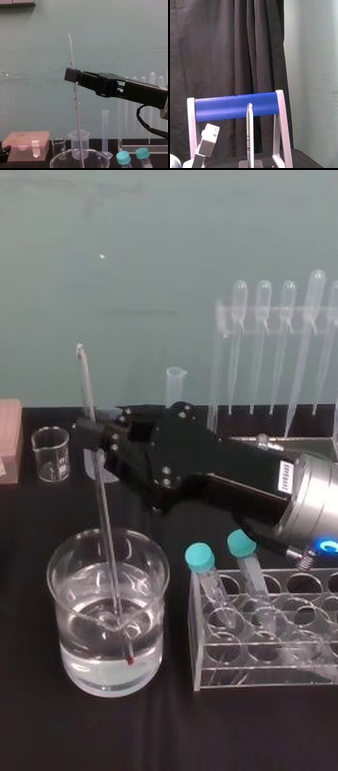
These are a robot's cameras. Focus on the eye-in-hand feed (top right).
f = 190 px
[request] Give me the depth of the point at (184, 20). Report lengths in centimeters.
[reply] about 123.1 cm
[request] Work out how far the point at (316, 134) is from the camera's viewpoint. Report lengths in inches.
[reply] about 45.9 in
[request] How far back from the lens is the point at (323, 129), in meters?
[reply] about 1.104 m
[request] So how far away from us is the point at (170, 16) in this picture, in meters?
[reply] about 1.237 m
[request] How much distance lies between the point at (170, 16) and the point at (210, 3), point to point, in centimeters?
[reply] about 28.0 cm
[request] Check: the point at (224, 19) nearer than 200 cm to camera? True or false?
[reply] true
